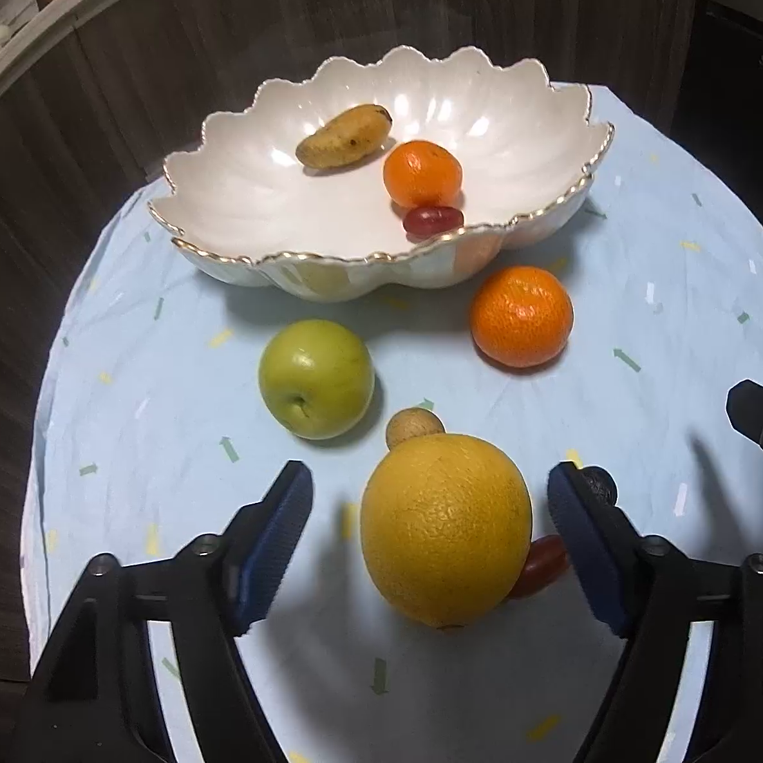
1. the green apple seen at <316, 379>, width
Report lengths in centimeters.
4.6cm
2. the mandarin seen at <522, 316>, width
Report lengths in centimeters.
4.4cm
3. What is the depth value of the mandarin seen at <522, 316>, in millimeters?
154mm
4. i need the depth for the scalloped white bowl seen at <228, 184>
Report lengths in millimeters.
237mm
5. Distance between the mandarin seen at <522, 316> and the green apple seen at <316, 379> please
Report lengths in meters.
0.083m
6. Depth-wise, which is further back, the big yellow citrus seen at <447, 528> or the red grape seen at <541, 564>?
the red grape
